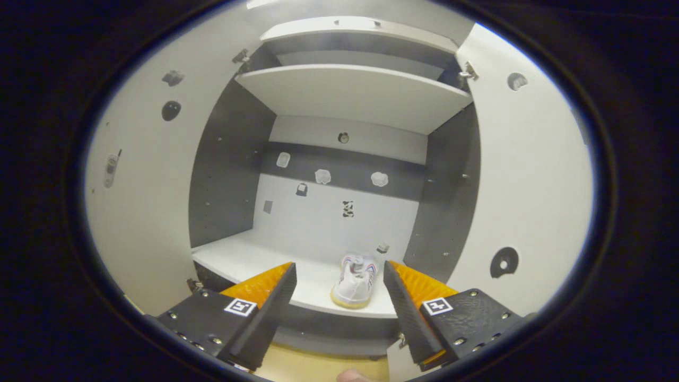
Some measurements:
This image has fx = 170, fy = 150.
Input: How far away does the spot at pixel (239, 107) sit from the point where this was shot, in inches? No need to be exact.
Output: 12 in
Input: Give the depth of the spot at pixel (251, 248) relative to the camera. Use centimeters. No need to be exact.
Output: 39 cm
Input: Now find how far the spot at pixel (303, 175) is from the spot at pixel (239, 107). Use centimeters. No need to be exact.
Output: 30 cm
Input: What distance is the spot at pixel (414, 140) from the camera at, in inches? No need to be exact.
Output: 19 in
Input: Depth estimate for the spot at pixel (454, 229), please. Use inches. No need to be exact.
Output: 10 in
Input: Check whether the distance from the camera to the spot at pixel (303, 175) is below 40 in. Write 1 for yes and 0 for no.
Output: 1
